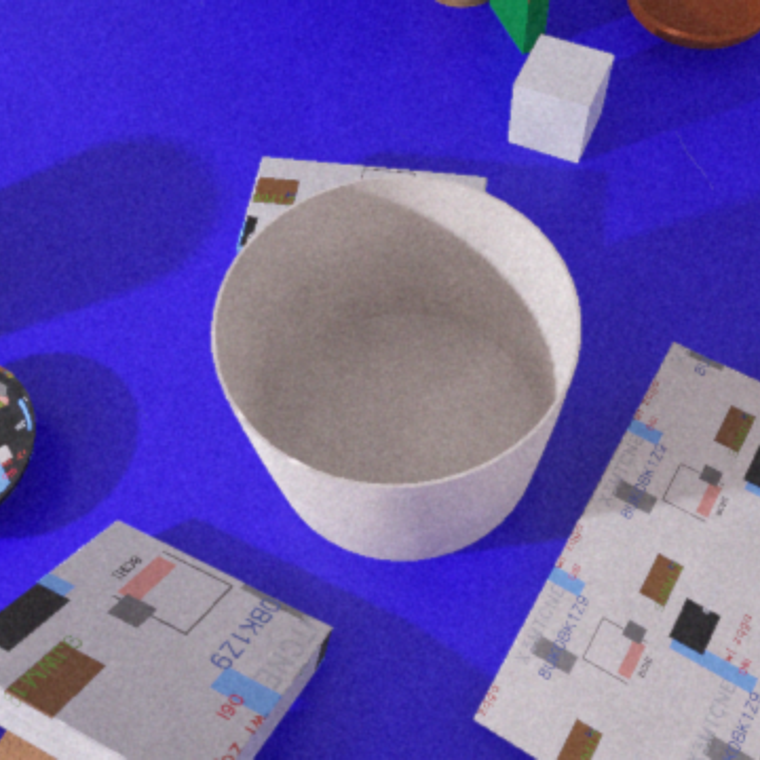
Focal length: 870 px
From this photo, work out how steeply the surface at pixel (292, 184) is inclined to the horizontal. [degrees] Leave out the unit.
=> 0
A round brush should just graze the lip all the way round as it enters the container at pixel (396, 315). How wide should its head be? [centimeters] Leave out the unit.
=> 10.7
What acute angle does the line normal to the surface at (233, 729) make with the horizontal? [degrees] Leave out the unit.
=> 55
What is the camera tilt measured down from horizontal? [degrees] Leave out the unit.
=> 61
